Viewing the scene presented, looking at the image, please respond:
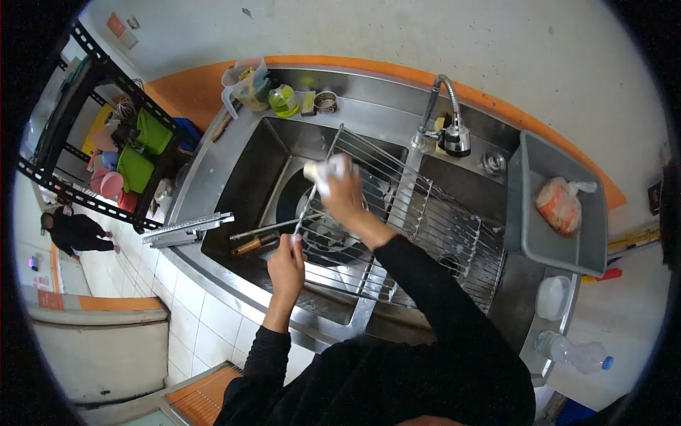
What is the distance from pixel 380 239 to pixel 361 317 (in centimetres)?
22.5

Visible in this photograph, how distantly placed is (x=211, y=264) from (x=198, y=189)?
10.85 inches

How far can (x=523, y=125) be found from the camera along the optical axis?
427 millimetres

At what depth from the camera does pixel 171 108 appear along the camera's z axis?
105.2cm

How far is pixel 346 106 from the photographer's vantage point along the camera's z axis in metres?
0.642

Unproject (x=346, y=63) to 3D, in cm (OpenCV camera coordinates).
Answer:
(0.3, -43.4, 51.9)

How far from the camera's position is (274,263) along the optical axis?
1.250 ft

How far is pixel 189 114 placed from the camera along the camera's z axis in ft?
3.721

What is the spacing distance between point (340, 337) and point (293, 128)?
0.772 metres

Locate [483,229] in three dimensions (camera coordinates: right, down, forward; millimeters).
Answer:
(501, 55, 671)

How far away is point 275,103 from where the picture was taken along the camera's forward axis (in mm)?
602

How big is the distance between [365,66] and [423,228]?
0.473m

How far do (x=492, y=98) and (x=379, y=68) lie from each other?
32.8 centimetres

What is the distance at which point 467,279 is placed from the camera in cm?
62.2

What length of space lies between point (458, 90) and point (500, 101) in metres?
0.127

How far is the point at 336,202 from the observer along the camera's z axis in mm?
385

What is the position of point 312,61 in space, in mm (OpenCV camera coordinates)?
(-99, -458, 529)

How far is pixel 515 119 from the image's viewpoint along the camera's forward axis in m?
0.439
